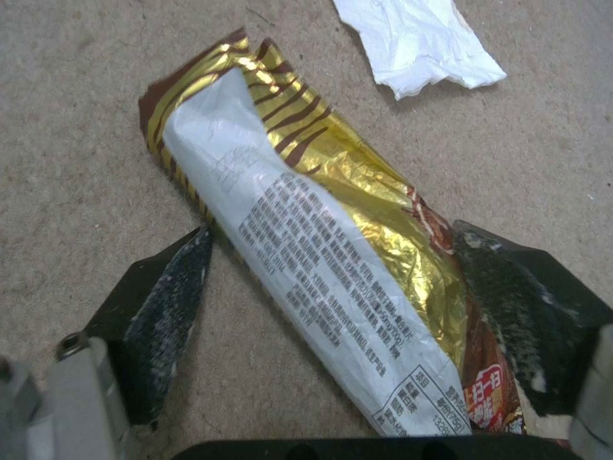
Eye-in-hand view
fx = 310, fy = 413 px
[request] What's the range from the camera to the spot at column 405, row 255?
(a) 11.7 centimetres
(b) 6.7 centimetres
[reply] (a) 11.7 centimetres
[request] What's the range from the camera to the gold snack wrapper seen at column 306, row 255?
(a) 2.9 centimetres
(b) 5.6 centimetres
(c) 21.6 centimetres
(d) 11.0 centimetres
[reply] (d) 11.0 centimetres
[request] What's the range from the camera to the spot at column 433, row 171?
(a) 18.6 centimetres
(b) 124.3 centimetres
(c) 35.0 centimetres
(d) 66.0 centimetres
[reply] (a) 18.6 centimetres
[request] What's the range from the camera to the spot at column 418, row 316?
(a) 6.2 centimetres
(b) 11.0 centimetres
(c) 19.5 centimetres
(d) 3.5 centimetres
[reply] (b) 11.0 centimetres
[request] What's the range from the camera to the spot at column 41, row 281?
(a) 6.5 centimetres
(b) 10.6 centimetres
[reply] (b) 10.6 centimetres
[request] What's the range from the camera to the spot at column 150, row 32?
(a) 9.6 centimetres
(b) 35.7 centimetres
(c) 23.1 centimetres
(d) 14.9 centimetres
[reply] (d) 14.9 centimetres
